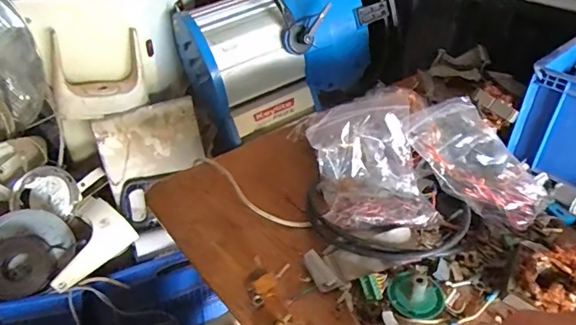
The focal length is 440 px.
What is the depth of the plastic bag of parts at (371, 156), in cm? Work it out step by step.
Opposite edges: (358, 101), (386, 230)
Physical size ≈ 19.3 cm
Size in the image = √((386 − 358)² + (230 − 101)²) = 132 px
Depth = focal length × physical size ÷ size in the image = 440 × 19.3 ÷ 132 = 64.3 cm
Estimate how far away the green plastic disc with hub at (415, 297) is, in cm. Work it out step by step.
Opposite edges: (386, 295), (444, 295)
Physical size ≈ 7.2 cm
Size in the image = 444 − 386 = 58 px
Depth = focal length × physical size ÷ size in the image = 440 × 7.2 ÷ 58 = 54.6 cm
